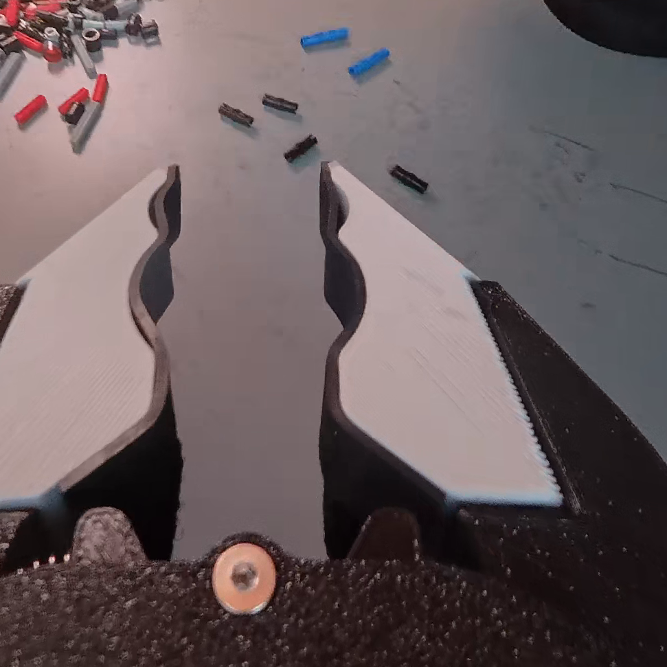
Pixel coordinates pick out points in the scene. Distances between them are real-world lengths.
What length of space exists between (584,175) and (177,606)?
0.815 ft

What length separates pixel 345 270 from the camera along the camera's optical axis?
0.343 feet

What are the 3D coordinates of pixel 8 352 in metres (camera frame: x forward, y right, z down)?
(0.077, -0.048, 0.002)

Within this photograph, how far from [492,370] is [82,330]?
61 millimetres

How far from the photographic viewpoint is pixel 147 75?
0.229 metres

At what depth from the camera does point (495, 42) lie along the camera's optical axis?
27.1 cm

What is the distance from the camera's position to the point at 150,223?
0.337 feet

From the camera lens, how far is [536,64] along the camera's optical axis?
26.9 centimetres

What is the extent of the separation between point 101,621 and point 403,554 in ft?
0.099

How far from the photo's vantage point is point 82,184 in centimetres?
20.5

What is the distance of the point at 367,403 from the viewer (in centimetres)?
7.9

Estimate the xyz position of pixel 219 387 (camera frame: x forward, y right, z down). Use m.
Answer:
(0.190, -0.040, 0.016)

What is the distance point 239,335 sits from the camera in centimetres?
19.7

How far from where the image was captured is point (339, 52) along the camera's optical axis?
252mm

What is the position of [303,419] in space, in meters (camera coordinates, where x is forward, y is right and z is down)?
(0.192, -0.012, 0.026)
